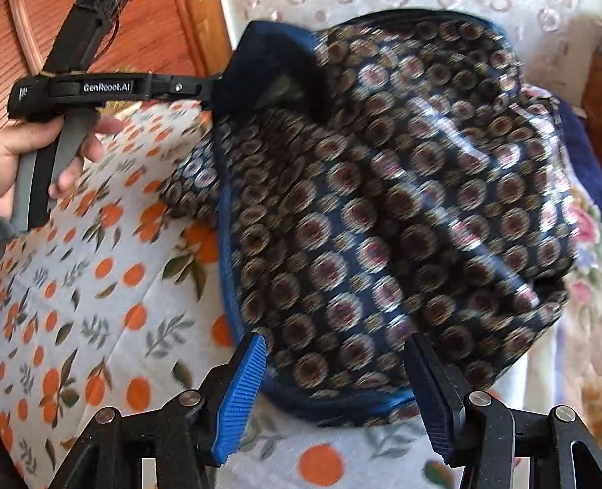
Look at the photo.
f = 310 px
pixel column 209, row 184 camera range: 22.6 cm
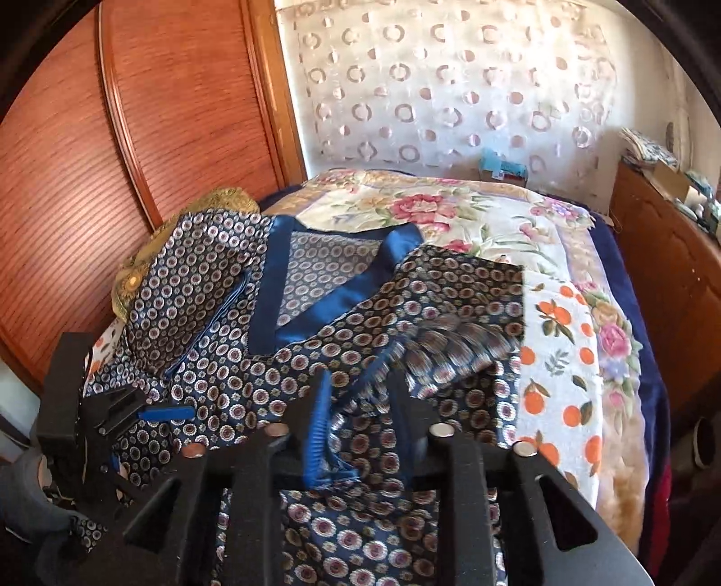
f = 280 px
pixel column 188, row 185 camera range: 80.0 cm
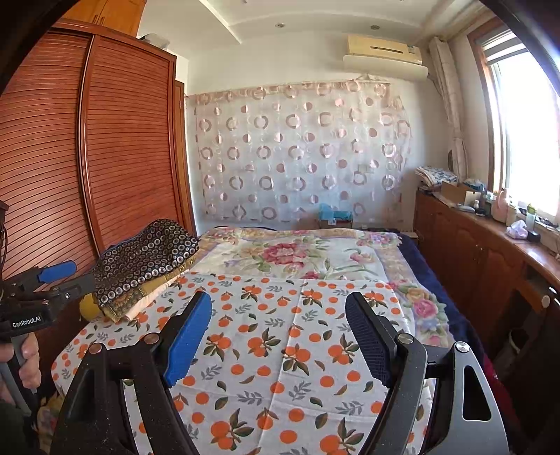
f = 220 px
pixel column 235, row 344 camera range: 35.1 cm
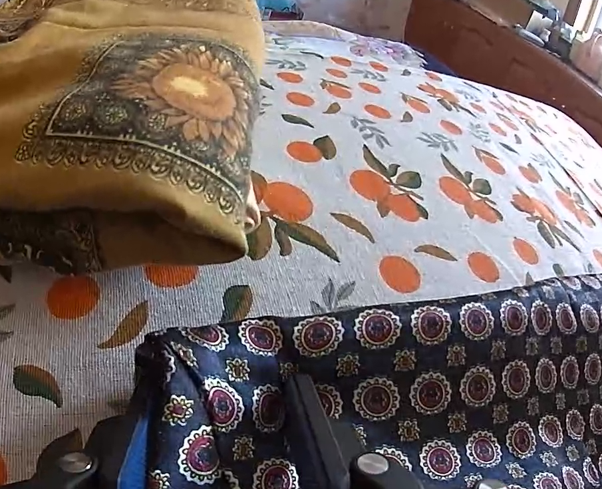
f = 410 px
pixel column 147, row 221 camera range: 11.7 cm
